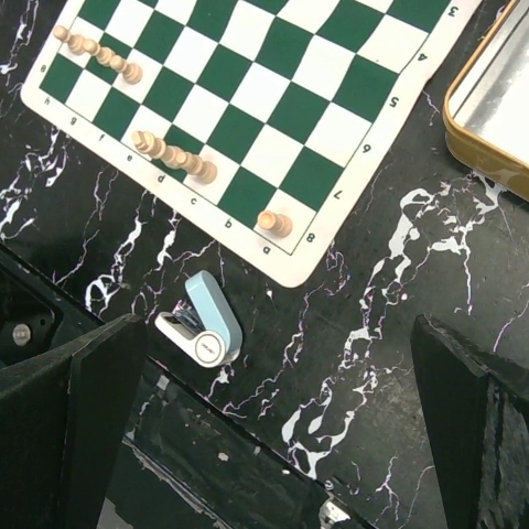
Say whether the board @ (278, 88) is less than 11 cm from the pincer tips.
no

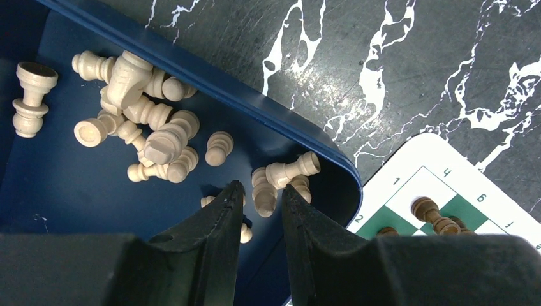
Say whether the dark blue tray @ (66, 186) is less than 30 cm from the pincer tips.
yes

